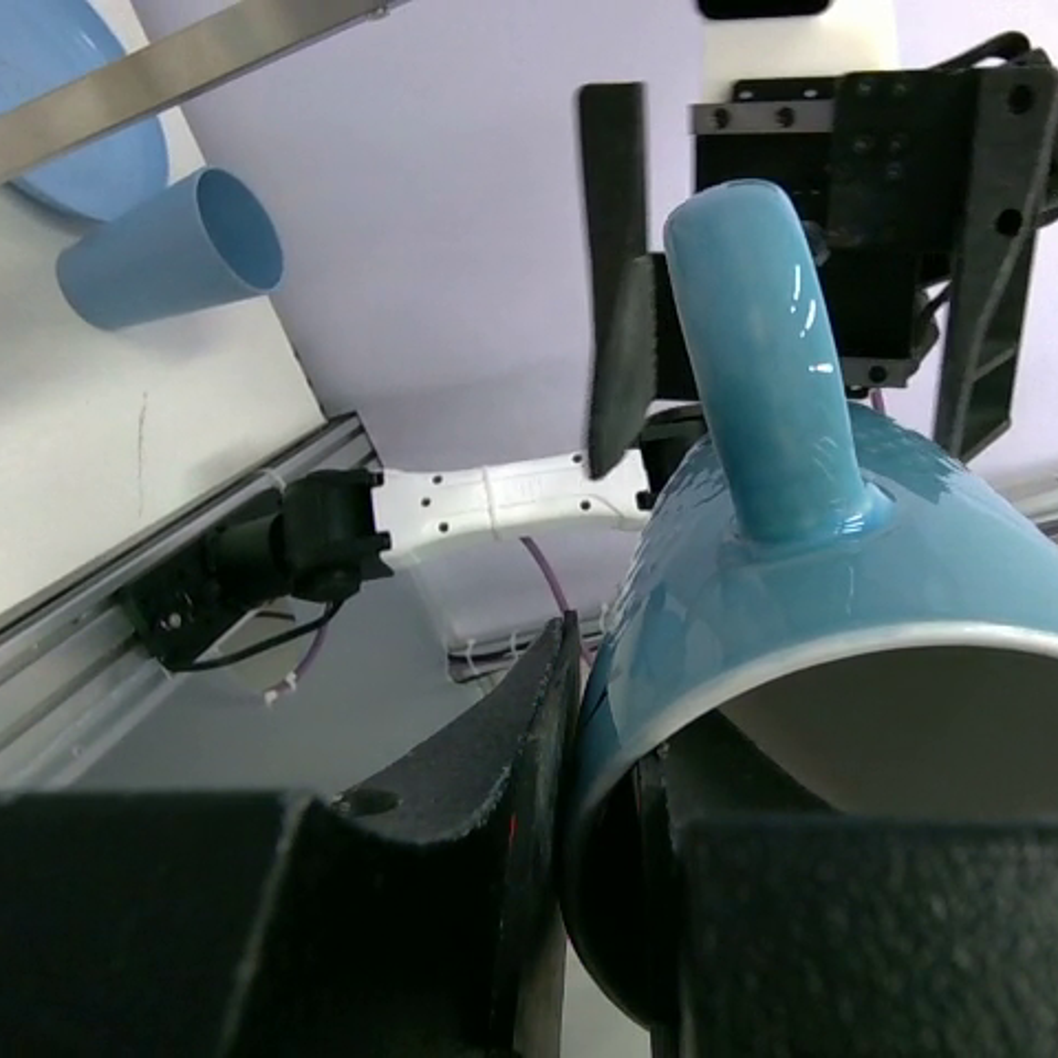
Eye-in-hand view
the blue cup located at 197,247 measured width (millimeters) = 75
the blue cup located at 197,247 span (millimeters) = 145
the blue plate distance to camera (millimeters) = 584
